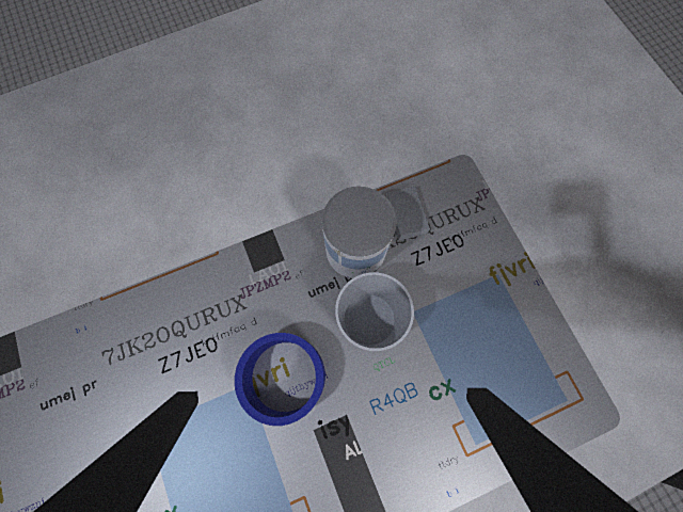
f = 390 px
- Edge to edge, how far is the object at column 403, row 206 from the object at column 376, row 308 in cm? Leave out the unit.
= 7
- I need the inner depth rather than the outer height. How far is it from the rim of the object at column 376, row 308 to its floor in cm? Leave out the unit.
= 8
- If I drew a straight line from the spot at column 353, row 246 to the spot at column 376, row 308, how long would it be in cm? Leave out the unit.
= 12
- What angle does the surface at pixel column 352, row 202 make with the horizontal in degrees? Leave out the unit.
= 0
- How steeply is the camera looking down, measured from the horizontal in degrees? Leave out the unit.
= 74
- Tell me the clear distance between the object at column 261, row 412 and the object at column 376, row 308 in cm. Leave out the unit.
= 3
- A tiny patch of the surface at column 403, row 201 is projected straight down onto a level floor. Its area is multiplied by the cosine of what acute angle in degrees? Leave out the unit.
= 0
